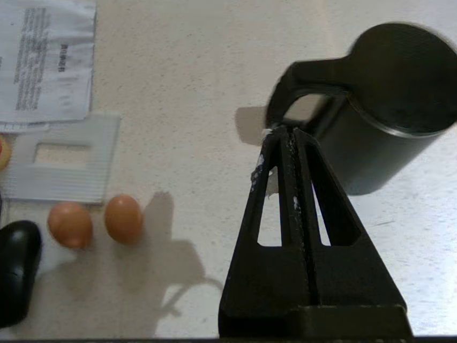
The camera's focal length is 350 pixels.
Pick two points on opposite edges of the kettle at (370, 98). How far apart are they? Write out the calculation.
Actual size ≈ 12.1 cm
Endpoints: (335, 58), (418, 154)
Apparent size = √((418 - 335)² + (154 - 58)²) = 127 px
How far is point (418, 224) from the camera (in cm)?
44.9
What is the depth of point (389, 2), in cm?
56.7
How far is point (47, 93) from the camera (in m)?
0.471
